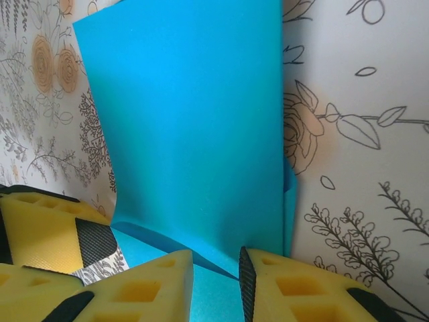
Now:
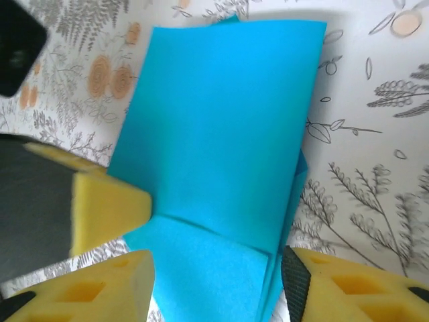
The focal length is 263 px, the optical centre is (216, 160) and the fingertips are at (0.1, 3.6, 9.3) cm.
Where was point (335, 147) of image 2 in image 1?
[389, 157]
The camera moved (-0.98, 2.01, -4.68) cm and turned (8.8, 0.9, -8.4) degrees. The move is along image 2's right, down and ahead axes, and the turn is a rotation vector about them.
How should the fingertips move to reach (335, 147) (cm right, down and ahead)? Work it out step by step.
In image 1: (389, 157)
Lens distortion: small
Without the rotation = (389, 157) rotated by (-8.8, -0.9, 8.4) degrees = (382, 223)
Disparity in y = 223 − 147 = 76 px
Pixels from centre = 223 − 160 = 63 px
Depth = (focal length × move down − pixels from centre × move ahead) / disparity = (263 × 2.01 − 63 × (-4.68)) / 76 = (528.63 − (-294.84)) / 76 = 823.47 / 76 = 10.8 cm
Right of the camera = (x − centre x) × depth / focal length = (335 − 216) × 10.8 / 263 = 4.9 cm
Down from the camera = (y − centre y) × depth / focal length = (147 − 160) × 10.8 / 263 = -0.5 cm
From the fingertips = (right, down, depth) − fingertips = (4.9, -0.5, 10.8) − (0.1, 3.6, 9.3) = (4.8, -4.1, 1.5) cm
Between the fingers? no
